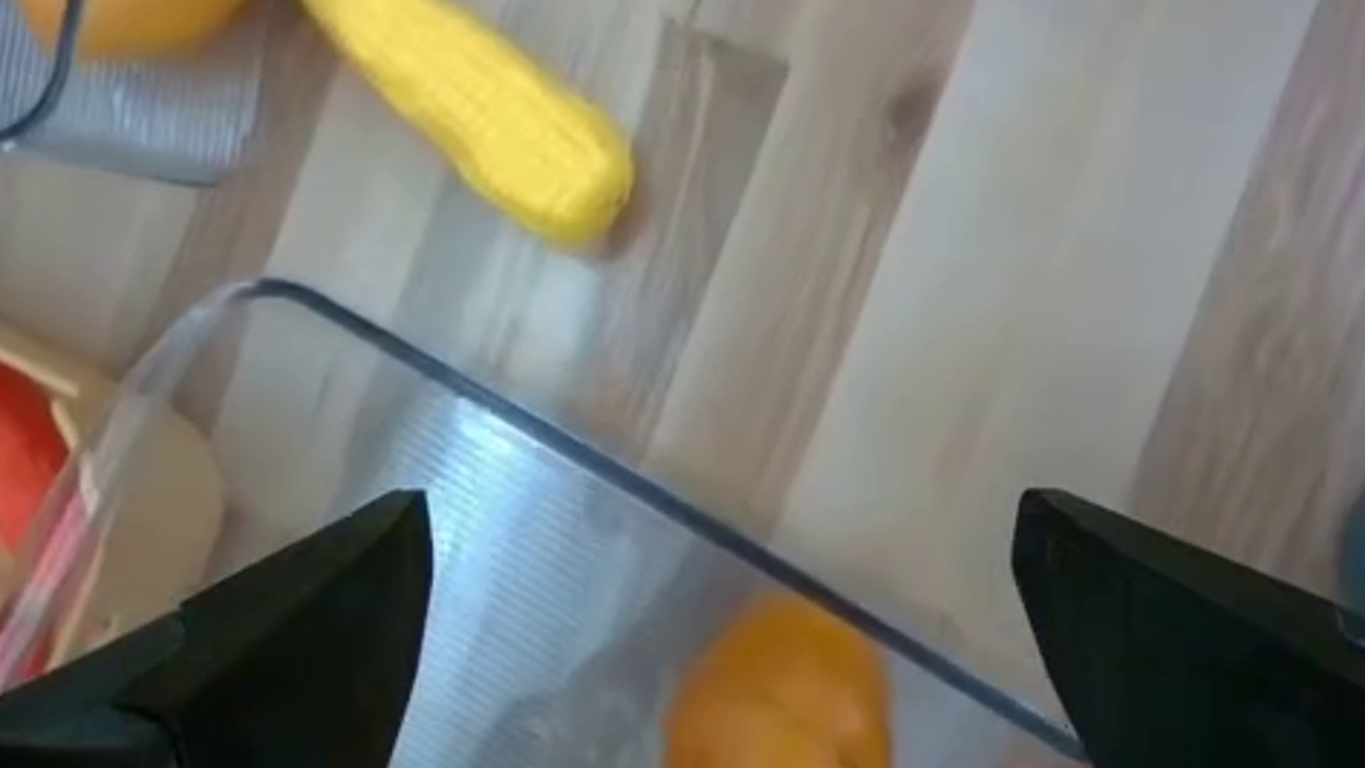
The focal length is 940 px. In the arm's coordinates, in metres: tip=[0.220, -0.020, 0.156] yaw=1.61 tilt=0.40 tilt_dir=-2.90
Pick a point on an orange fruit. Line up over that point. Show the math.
Orange fruit: at (774, 743)
Where the gripper would land: (724, 467)
Error right in the image ~ 0.012 m
Error up in the image ~ -0.060 m
Image right, in the arm's axes = (cos(yaw), sin(yaw)) = (cos(1.61), sin(1.61)) = (-0.039, 0.999)
Image up, in the arm's axes = (-sin(yaw), cos(yaw)) = (-0.999, -0.039)
Move = error right * image right + error up * image up = 0.012 * (-0.039, 0.999) + (-0.060) * (-0.999, -0.039) = (0.059, 0.014) m
Target = tip + move = (0.220, -0.020) + (0.059, 0.014) = (0.279, -0.006) m
Length of the move = sqrt(0.059**2 + 0.014**2) = 0.061 m
Lined up before the move (within 0.02 m)? 0.061 >= 0.02, so no
